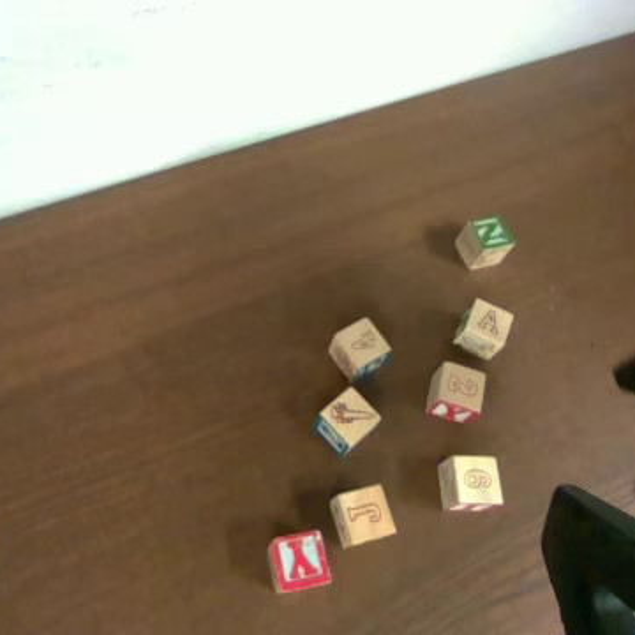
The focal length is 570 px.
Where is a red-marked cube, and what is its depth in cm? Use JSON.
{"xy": [298, 563], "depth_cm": 33.8}
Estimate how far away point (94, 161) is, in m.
0.47
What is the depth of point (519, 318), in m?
0.47
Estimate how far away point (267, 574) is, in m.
0.36
